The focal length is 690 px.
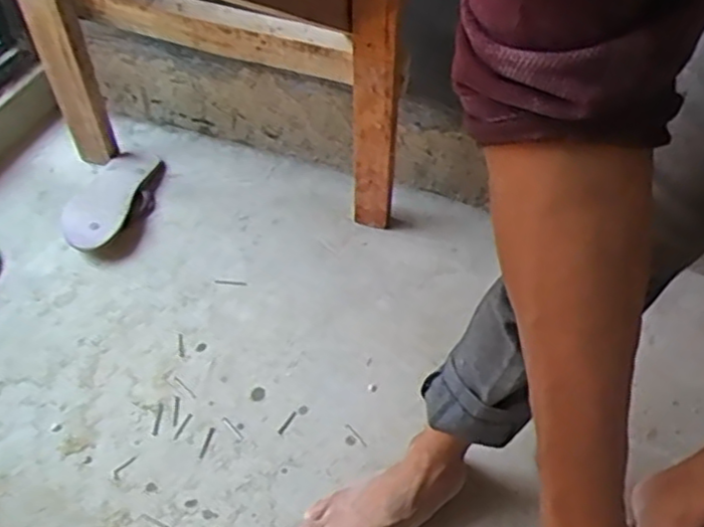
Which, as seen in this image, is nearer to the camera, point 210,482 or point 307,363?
point 210,482

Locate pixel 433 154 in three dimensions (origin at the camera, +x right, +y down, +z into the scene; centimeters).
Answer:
(13.0, -17.3, 109.5)

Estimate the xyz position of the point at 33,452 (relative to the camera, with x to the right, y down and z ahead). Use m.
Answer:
(-0.370, 0.219, 0.800)

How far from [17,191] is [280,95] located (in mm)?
421

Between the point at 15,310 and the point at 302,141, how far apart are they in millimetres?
506

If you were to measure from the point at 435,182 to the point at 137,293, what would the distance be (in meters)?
0.500

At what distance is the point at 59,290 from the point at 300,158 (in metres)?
0.437

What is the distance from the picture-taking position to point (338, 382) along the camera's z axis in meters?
0.901

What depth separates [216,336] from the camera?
3.036 feet

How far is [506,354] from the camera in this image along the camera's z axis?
0.601 meters

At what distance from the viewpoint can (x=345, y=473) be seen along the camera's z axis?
827mm

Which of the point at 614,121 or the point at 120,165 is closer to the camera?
the point at 614,121

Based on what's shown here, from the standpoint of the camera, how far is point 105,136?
1069 millimetres

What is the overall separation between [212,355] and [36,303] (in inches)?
9.46

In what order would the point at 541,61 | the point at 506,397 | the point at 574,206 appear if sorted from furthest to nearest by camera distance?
the point at 506,397, the point at 574,206, the point at 541,61

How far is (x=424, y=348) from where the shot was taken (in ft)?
3.083

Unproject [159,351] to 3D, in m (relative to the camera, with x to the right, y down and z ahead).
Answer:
(-0.253, 0.115, 0.903)

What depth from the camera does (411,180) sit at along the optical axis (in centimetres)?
113.2

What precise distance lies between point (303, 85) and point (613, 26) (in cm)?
86.6

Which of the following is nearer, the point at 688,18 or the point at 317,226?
the point at 688,18

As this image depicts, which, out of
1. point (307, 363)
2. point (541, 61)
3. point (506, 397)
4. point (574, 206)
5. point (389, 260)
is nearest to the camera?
point (541, 61)

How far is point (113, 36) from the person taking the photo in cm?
98.5

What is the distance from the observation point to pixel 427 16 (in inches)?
34.58
